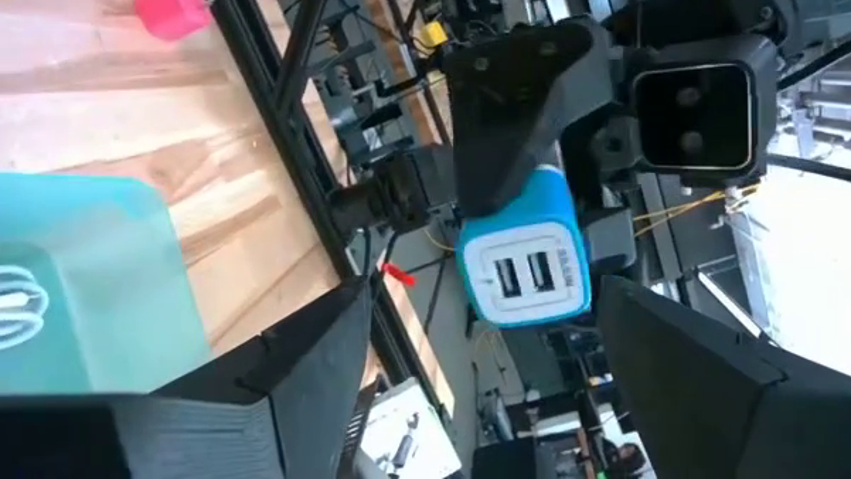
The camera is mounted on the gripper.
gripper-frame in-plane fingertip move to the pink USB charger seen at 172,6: left 23 cm; up 9 cm
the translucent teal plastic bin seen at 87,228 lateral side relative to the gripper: left
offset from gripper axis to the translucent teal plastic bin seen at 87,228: left 19 cm; down 3 cm
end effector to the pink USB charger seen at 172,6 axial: 30 cm
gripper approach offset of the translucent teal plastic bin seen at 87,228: 11 cm
